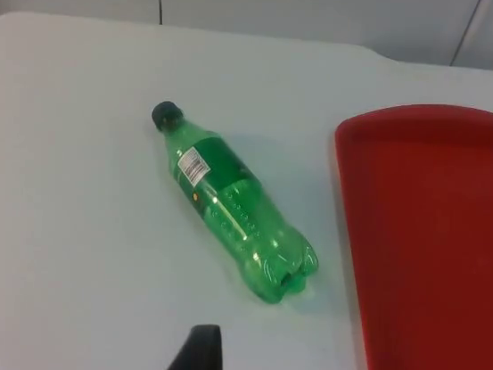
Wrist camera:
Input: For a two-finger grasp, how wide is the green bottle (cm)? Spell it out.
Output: Six centimetres.
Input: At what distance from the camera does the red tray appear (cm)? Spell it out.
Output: Fifty-nine centimetres.
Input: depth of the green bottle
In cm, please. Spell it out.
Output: Forty-four centimetres.
